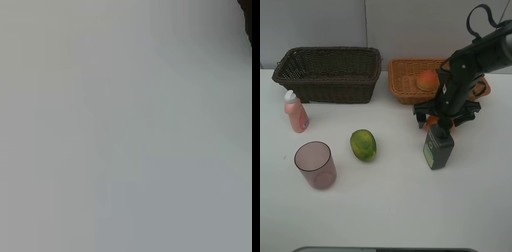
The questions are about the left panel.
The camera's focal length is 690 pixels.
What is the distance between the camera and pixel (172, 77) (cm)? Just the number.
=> 54.3
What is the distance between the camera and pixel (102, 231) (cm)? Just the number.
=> 44.7
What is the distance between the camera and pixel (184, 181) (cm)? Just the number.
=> 46.9
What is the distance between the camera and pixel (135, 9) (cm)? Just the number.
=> 60.4
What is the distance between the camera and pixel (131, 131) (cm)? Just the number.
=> 50.8
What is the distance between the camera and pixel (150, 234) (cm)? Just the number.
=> 44.1
